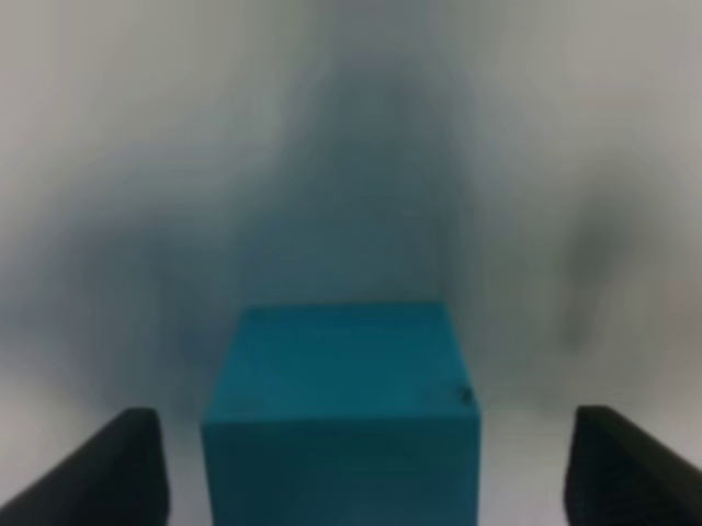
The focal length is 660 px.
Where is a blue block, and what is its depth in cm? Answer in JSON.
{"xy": [342, 422], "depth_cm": 10.0}
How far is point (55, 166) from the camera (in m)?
0.126
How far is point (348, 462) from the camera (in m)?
0.102
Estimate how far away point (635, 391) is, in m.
0.143
